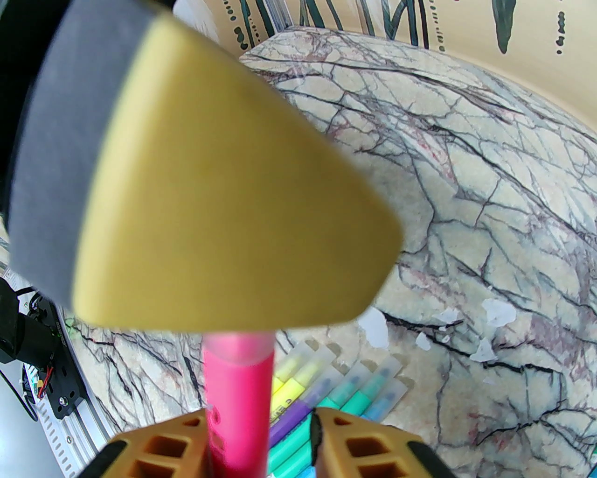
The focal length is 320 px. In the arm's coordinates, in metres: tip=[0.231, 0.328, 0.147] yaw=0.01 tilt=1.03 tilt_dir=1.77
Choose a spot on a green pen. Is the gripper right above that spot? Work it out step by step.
Green pen: pixel (359, 374)
Spot straight below the gripper: (276, 397)
Error right in the picture ~ 0.024 m
Error up in the picture ~ 0.018 m
Picture right, in the arm's axes = (cos(yaw), sin(yaw)) = (cos(0.01), sin(0.01)) = (1.000, 0.010)
Picture up, in the arm's axes = (-sin(yaw), cos(yaw)) = (-0.010, 1.000)
Move = error right * picture right + error up * picture up = 0.024 * (1.000, 0.010) + 0.018 * (-0.010, 1.000) = (0.024, 0.018) m
Goal = tip + move = (0.231, 0.328) + (0.024, 0.018) = (0.255, 0.346) m
Length of the move = sqrt(0.024**2 + 0.018**2) = 0.030 m
Lined up (within 0.02 m)? 0.030 >= 0.02, so no
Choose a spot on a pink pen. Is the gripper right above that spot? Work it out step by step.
Pink pen: pixel (235, 435)
Spot straight below the gripper: (276, 397)
Error right in the picture ~ -0.002 m
Error up in the picture ~ -0.010 m
Picture right, in the arm's axes = (cos(yaw), sin(yaw)) = (cos(0.01), sin(0.01)) = (1.000, 0.010)
Picture up, in the arm's axes = (-sin(yaw), cos(yaw)) = (-0.010, 1.000)
Move = error right * picture right + error up * picture up = -0.002 * (1.000, 0.010) + (-0.010) * (-0.010, 1.000) = (-0.002, -0.010) m
Goal = tip + move = (0.231, 0.328) + (-0.002, -0.010) = (0.229, 0.318) m
Length of the move = sqrt((-0.002)**2 + (-0.010)**2) = 0.010 m
Lined up (within 0.02 m)? 0.010 < 0.02, so yes
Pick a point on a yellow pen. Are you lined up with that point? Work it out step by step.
Yellow pen: pixel (291, 390)
Spot straight below the gripper: (276, 397)
Error right in the picture ~ -0.028 m (measured parallel to the ground, though from here the point appears right of the landing spot)
Error up in the picture ~ 0.009 m
Picture right, in the arm's axes = (cos(yaw), sin(yaw)) = (cos(0.01), sin(0.01)) = (1.000, 0.010)
Picture up, in the arm's axes = (-sin(yaw), cos(yaw)) = (-0.010, 1.000)
Move = error right * picture right + error up * picture up = -0.028 * (1.000, 0.010) + 0.009 * (-0.010, 1.000) = (-0.028, 0.009) m
Goal = tip + move = (0.231, 0.328) + (-0.028, 0.009) = (0.203, 0.337) m
Length of the move = sqrt((-0.028)**2 + 0.009**2) = 0.029 m
Lined up (within 0.02 m)? 0.029 >= 0.02, so no
